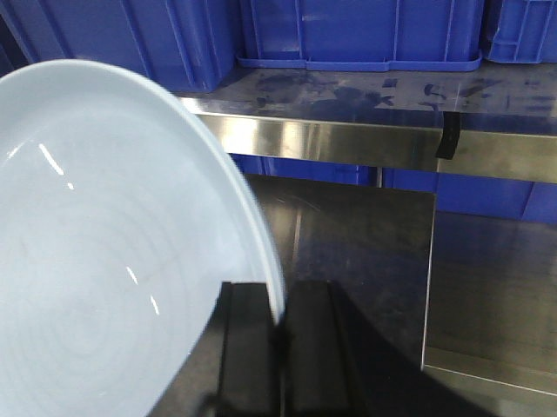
Looking at the spot at (140,344) and the spot at (432,16), the one further back is the spot at (432,16).
Looking at the spot at (186,395) and the spot at (152,230), the one further back is the spot at (152,230).
Looking at the spot at (64,219) and the spot at (493,153), the one further back is the spot at (493,153).
Relative to the camera, the spot at (67,295) sits at a depth of 168 millimeters.
Going straight from the spot at (186,395) to the spot at (493,153) covers 463 millimeters.
As the crow flies, the spot at (64,219) to the spot at (152,230) is 40 millimeters.
